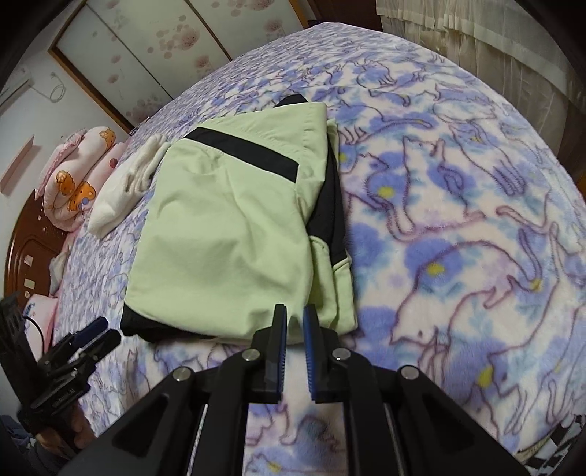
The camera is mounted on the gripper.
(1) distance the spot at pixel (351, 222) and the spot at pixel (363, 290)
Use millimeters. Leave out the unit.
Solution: 62
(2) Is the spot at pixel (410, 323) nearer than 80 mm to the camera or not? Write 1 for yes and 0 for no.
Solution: 0
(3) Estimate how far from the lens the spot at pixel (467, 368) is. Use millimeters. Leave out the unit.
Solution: 102
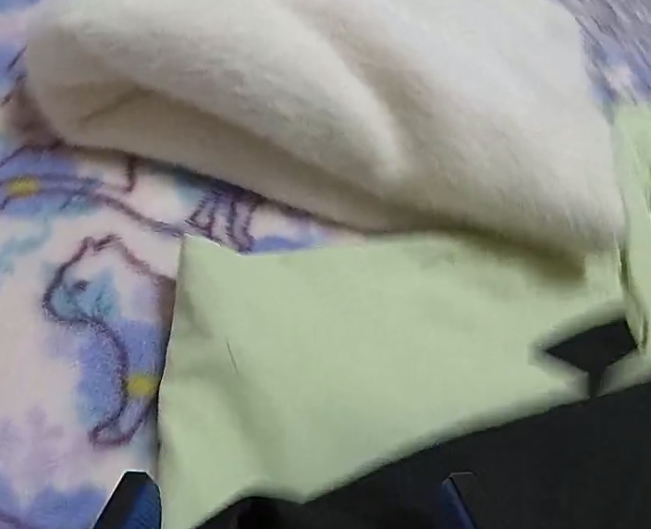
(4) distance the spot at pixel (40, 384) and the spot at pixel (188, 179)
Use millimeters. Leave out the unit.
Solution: 102
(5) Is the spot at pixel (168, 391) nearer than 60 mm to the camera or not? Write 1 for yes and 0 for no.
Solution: 0
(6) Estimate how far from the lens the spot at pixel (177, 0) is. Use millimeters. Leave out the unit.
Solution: 182
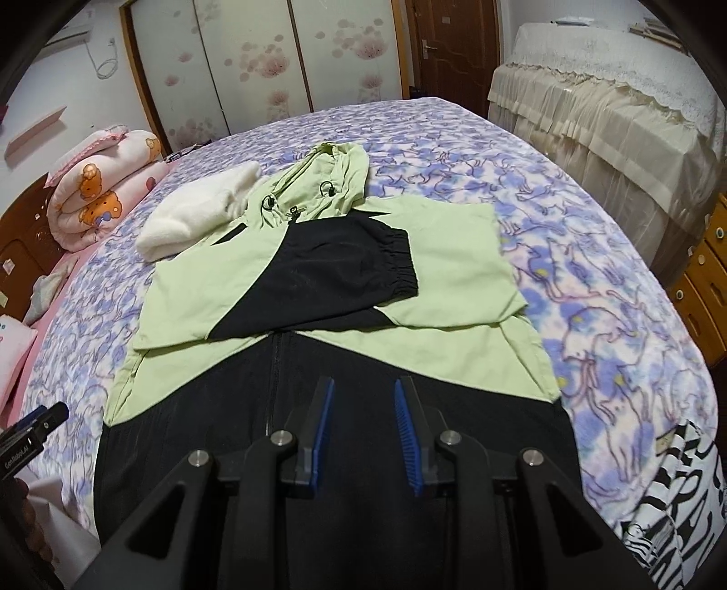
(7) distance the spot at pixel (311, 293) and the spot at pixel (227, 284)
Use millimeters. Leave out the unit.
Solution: 128
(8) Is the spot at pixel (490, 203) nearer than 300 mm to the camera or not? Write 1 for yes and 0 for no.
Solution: 0
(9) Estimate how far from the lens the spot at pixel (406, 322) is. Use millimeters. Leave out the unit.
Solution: 287
